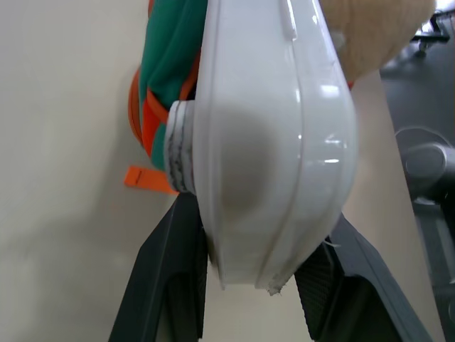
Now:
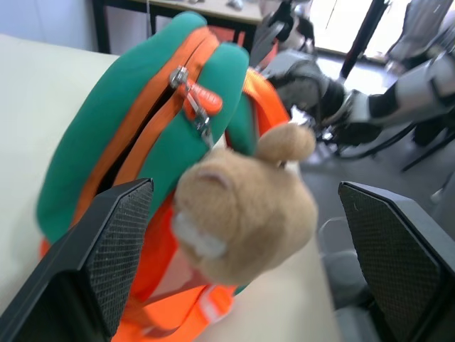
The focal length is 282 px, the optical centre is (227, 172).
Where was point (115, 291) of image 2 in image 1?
on the gripper
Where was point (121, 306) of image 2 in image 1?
on the gripper
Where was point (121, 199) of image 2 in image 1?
on the gripper
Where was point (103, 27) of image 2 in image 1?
out of view
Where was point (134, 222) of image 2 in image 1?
on the gripper
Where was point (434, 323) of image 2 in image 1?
on the gripper
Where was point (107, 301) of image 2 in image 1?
on the gripper
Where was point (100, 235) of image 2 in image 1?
on the gripper
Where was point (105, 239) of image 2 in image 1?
on the gripper
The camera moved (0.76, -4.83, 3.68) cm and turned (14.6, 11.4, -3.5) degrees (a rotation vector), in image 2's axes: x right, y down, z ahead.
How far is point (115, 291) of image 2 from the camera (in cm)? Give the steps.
Same point in image 1: it moves with the camera, so can't triangulate
Depth by eye: about 7.0 cm
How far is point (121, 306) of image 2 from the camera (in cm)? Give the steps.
Same point in image 1: it moves with the camera, so can't triangulate
Depth by eye: about 7.3 cm
